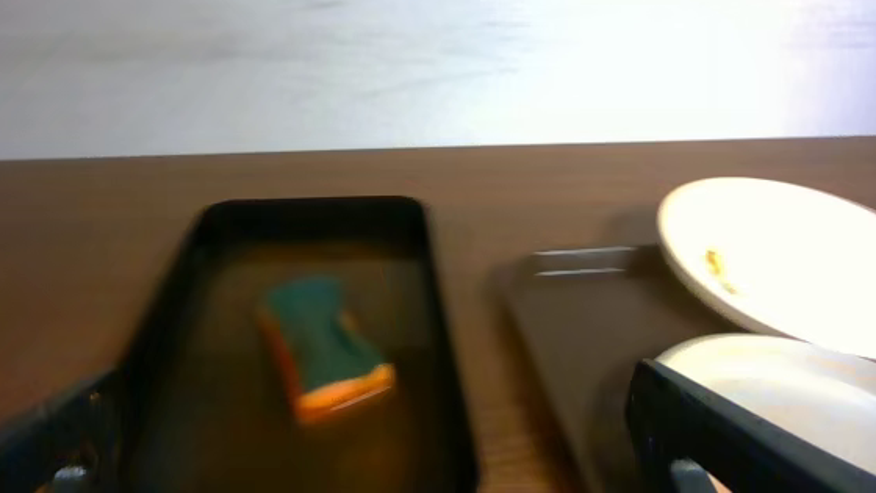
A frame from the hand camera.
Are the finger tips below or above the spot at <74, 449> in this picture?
Above

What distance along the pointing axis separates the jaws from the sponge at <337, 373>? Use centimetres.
15 centimetres

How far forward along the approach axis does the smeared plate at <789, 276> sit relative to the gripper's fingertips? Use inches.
10 inches

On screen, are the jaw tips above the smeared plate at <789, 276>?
No

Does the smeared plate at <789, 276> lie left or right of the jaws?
Right

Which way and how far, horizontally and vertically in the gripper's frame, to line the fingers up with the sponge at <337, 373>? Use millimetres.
Left: 25 millimetres and down: 139 millimetres

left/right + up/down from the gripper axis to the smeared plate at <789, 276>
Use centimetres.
Right: 31 centimetres and down: 14 centimetres

